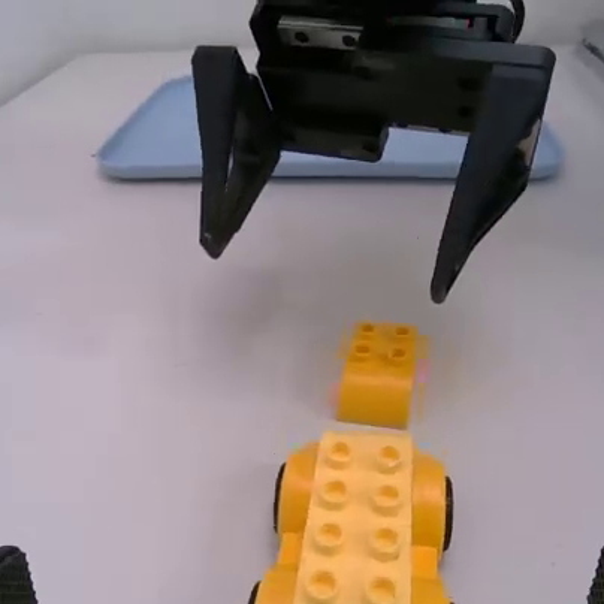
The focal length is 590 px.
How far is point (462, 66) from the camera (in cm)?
20.6
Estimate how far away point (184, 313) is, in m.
0.329
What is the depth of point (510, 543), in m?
0.214
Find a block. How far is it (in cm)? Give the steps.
Location: (376, 376)
Opposite edges: (343, 367), (415, 380)
Size in the image = sqrt((415 - 343)**2 + (380 - 367)**2) = 73 px
Actual size ~ 3.2 cm
Distance = focal length * actual size / size in the image = 590 * 3.2 / 73 = 25.9 cm
